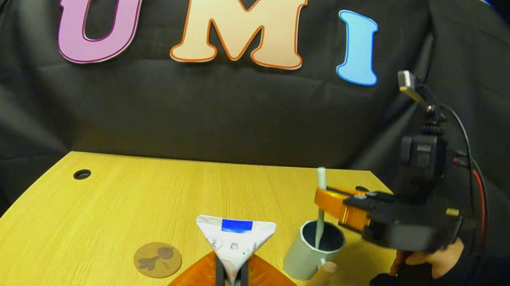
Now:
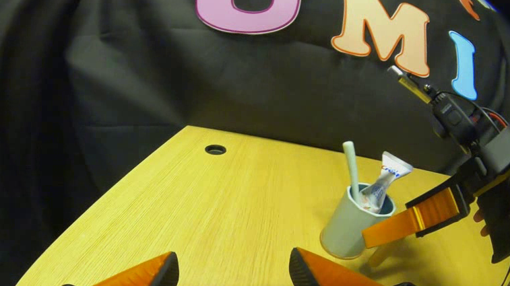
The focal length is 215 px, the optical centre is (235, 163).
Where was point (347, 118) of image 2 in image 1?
[204, 127]
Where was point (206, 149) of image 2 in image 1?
[75, 174]
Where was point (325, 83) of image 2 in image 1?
[173, 96]
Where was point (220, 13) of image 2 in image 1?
[74, 46]
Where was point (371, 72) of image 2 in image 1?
[223, 75]
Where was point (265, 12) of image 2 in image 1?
[108, 37]
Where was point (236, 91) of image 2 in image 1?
[94, 117]
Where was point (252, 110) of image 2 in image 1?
[111, 132]
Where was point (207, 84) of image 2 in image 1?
[72, 114]
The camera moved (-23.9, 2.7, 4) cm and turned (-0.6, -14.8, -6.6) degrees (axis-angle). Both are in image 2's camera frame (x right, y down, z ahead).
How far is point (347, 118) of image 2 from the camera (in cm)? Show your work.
Match in image 1: (204, 127)
Lens distortion: too large to triangulate
Depth ≈ 54.8 cm
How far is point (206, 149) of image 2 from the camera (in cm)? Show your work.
Match in image 1: (75, 174)
Lens distortion: too large to triangulate
Depth ≈ 52.2 cm
